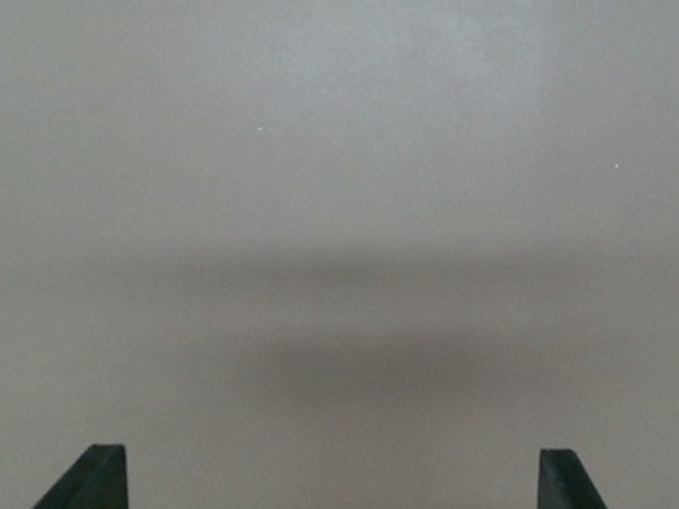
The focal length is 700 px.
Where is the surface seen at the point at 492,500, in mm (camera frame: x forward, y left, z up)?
(580, -125, -200)

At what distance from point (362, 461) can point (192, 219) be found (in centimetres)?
23.8

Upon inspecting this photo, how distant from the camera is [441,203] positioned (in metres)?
0.540

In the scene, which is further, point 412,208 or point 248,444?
point 248,444

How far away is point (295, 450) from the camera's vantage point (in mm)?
584

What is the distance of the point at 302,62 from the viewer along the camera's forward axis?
1.732 feet

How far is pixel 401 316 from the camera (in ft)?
1.830

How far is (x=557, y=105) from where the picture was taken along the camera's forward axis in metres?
0.520

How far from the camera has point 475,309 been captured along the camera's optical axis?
0.553 meters

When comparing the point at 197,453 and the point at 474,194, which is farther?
the point at 197,453

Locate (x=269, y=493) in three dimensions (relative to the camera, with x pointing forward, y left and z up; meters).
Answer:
(0.592, 0.056, -0.194)

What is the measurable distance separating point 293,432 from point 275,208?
18.3 centimetres

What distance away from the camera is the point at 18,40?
21.27 inches

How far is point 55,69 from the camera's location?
0.542 metres

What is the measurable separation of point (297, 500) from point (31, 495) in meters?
0.219

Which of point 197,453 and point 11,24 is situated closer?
point 11,24

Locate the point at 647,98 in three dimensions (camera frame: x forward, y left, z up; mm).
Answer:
(514, -236, 119)

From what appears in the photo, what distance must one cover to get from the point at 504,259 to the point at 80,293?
338 mm

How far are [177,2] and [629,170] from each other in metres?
0.370

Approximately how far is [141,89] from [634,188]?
1.276 ft

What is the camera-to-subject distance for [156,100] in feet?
1.775
